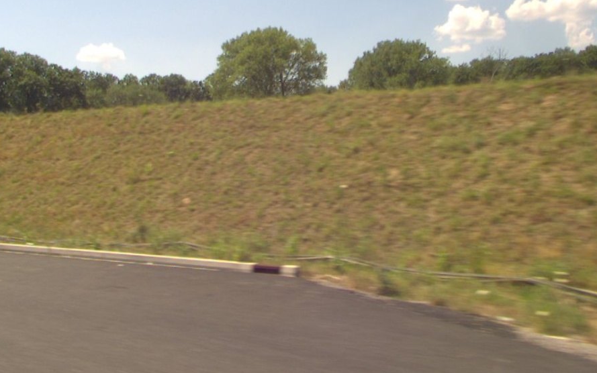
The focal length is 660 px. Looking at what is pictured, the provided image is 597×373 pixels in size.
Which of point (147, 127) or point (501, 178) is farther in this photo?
point (147, 127)

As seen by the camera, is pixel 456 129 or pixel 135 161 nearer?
pixel 456 129

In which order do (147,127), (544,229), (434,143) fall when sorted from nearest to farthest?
(544,229), (434,143), (147,127)

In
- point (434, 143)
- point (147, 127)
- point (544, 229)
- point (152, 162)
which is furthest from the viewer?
point (147, 127)

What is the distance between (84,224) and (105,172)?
86.3 inches

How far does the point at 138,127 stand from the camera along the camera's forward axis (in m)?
17.9

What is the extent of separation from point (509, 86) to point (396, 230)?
474 cm

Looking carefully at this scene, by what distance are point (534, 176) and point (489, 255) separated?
198 centimetres

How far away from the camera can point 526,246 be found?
388 inches

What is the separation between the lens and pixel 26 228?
49.3ft

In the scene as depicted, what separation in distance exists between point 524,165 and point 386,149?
9.03ft

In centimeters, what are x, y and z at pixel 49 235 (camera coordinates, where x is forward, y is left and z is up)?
(1411, 546, -104)

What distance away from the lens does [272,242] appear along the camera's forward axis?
39.3ft

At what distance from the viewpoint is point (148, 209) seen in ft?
46.5

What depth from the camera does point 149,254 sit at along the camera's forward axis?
1168 centimetres

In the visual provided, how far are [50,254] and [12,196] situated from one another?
5151mm

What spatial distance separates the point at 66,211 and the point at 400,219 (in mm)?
8125

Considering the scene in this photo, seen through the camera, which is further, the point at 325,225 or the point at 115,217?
the point at 115,217

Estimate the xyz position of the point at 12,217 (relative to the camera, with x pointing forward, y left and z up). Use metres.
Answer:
(15.62, 6.97, -0.73)

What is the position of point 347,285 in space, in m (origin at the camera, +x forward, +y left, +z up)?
(9.56, -0.69, -1.36)

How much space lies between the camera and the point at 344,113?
15133mm

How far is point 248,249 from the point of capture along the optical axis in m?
10.9

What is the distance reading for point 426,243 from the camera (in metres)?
10.6
